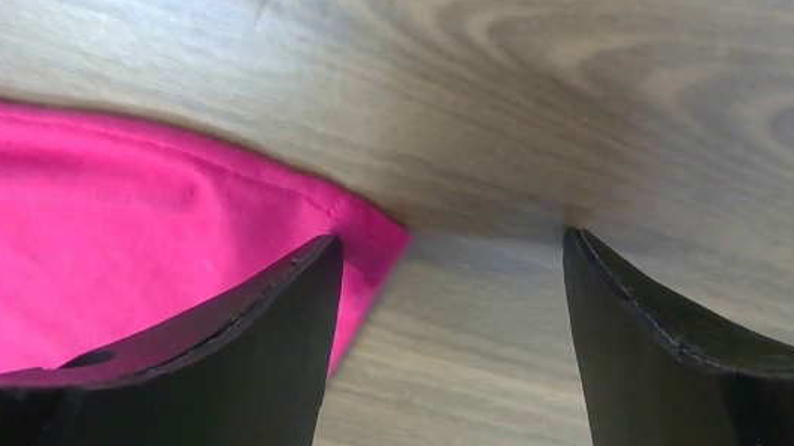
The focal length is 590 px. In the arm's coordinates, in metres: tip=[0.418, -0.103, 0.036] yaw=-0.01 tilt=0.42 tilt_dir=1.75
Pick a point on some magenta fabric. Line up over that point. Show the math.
Magenta fabric: at (129, 220)
Where the gripper would land: (454, 227)
Offset right in the picture ≈ -0.093 m
Offset up in the picture ≈ -0.002 m
Picture right, in the arm's axes = (cos(yaw), sin(yaw)) = (cos(-0.01), sin(-0.01)) = (1.000, -0.010)
Picture up, in the arm's axes = (-sin(yaw), cos(yaw)) = (0.010, 1.000)
Move = offset right * picture right + offset up * picture up = -0.093 * (1.000, -0.010) + (-0.002) * (0.010, 1.000) = (-0.093, -0.001) m
Target = tip + move = (0.418, -0.103) + (-0.093, -0.001) = (0.325, -0.104) m
Length of the move = sqrt((-0.093)^2 + (-0.001)^2) = 0.093 m
Lined up before the move (within 0.02 m)? 0.093 >= 0.02, so no
